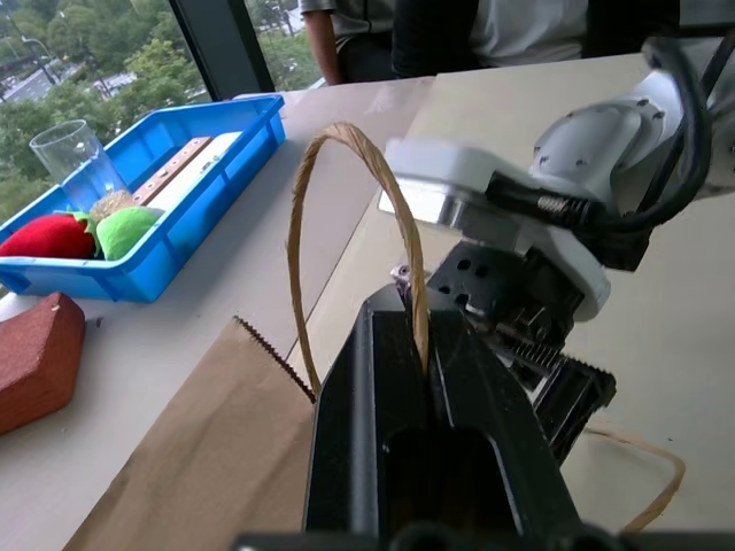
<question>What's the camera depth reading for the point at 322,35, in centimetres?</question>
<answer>103.7 centimetres.</answer>
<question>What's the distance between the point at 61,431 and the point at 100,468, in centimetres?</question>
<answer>6.3 centimetres.</answer>
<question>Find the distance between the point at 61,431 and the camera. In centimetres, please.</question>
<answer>34.3 centimetres.</answer>
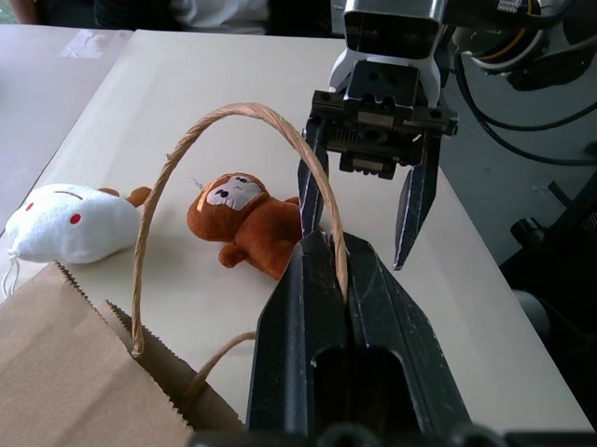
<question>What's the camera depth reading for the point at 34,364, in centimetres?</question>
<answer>11.0 centimetres.</answer>
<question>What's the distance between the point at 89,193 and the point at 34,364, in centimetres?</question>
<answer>17.6 centimetres.</answer>
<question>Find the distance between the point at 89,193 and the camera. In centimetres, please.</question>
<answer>25.9 centimetres.</answer>
